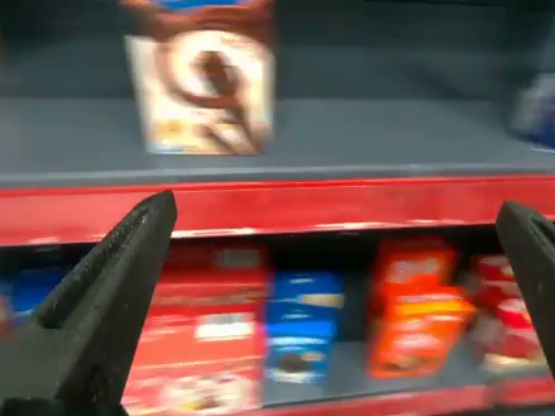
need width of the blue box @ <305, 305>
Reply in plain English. It measures about 9.4 centimeters.
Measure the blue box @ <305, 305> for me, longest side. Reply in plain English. around 16.6 centimeters
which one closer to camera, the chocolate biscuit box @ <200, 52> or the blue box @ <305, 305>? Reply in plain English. The chocolate biscuit box is nearer the lens.
